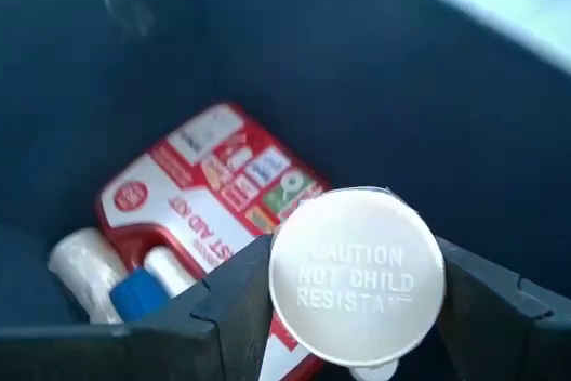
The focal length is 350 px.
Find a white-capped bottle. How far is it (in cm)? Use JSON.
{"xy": [357, 276], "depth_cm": 9.1}
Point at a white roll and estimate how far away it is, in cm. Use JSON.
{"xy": [82, 266], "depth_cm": 28.0}
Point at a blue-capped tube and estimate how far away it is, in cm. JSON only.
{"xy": [143, 290], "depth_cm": 27.2}
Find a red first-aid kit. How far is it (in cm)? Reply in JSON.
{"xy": [201, 193], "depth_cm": 31.2}
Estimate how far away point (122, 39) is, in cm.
26.7
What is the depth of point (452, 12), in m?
0.177
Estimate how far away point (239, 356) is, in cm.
7.2
